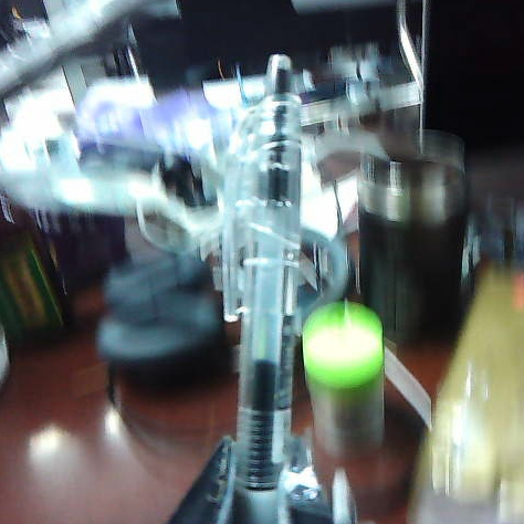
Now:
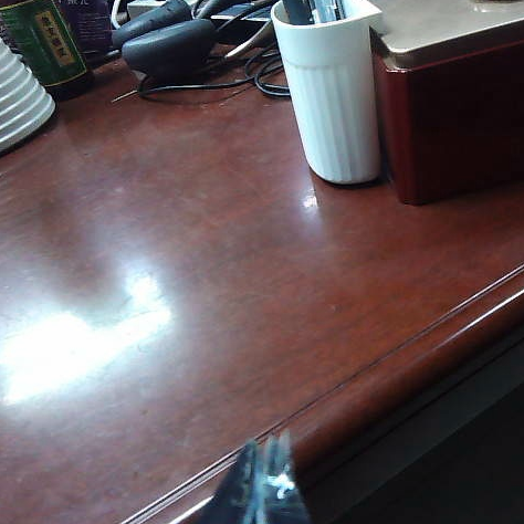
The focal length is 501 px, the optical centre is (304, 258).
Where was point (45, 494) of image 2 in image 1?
out of view
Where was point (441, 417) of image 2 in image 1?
out of view
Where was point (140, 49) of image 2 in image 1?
[116, 353]
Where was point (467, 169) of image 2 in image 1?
out of view
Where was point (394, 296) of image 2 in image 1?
out of view
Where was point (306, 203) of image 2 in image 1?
out of view
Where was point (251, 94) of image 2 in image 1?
hidden
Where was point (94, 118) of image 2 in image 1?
[40, 414]
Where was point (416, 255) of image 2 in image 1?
out of view
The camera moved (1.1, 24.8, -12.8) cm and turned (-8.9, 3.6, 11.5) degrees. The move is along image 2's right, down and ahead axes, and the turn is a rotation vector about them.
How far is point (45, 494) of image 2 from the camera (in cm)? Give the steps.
Match in image 1: out of view, so can't triangulate
Estimated depth: about 20.7 cm
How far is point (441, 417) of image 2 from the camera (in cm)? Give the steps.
Match in image 1: out of view, so can't triangulate
Estimated depth: about 22.6 cm
